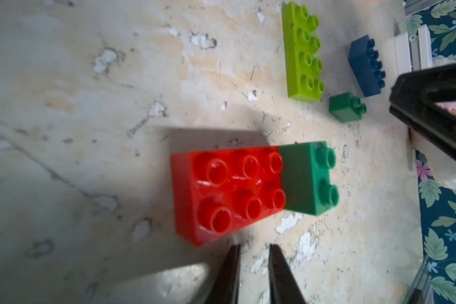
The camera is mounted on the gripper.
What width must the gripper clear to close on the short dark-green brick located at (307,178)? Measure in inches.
1.0 inches wide.

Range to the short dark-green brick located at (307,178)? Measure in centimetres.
It's roughly 9.2 centimetres from the lens.

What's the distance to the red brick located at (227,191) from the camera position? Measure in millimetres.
That's 75 millimetres.

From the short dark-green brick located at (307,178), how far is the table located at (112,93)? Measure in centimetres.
About 8.6 centimetres, straight-line.

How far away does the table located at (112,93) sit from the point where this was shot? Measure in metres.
Somewhere near 0.067 metres.

